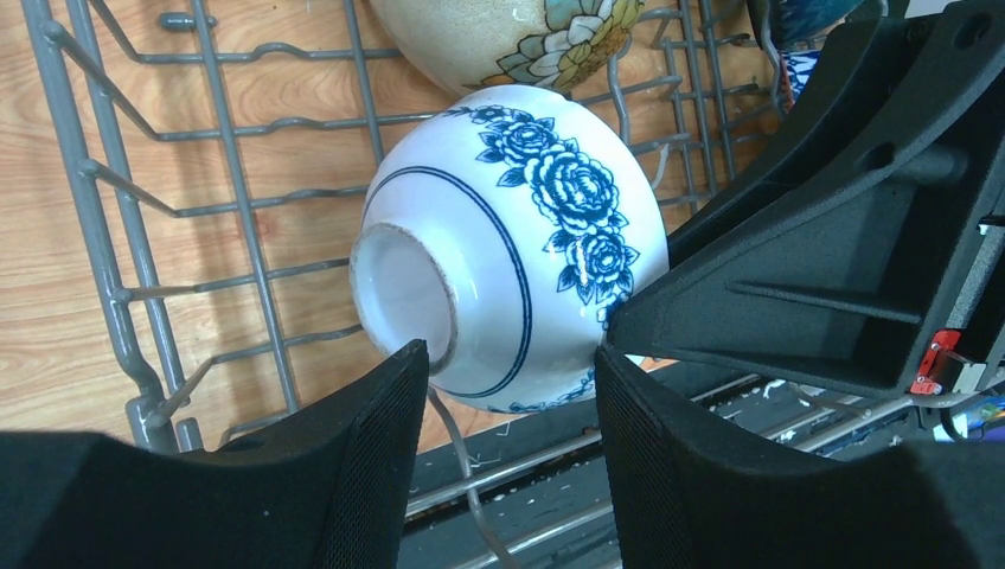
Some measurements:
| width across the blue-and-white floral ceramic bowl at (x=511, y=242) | 8cm. |
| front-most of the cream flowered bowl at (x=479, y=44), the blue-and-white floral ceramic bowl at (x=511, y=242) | The blue-and-white floral ceramic bowl. |
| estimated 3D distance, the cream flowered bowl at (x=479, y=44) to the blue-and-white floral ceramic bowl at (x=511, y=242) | 8cm. |
